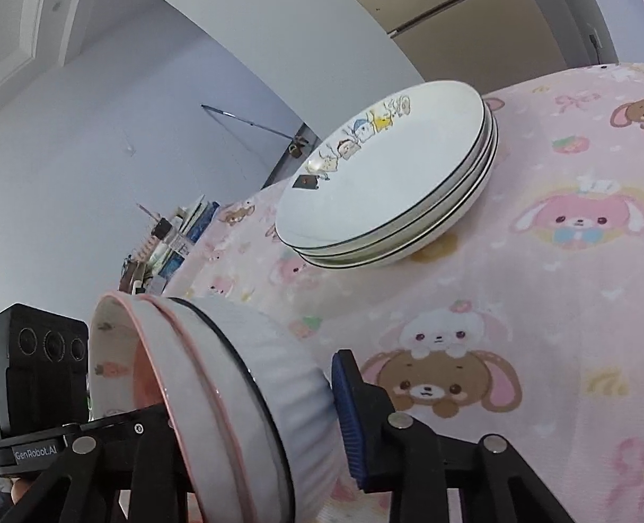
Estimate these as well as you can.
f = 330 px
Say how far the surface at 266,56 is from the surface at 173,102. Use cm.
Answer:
about 145.6 cm
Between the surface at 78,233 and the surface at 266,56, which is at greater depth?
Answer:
the surface at 78,233
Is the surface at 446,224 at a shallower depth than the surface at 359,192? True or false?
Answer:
true
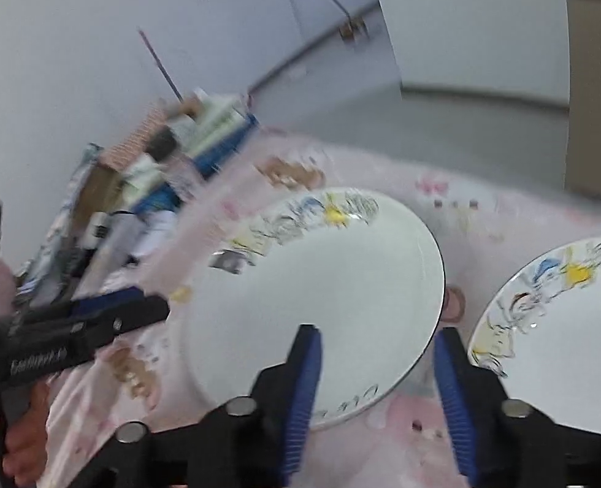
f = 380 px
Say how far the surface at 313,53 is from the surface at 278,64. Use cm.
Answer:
about 33.6 cm
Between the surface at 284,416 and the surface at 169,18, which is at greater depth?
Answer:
the surface at 169,18
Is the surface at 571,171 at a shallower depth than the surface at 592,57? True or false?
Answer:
false
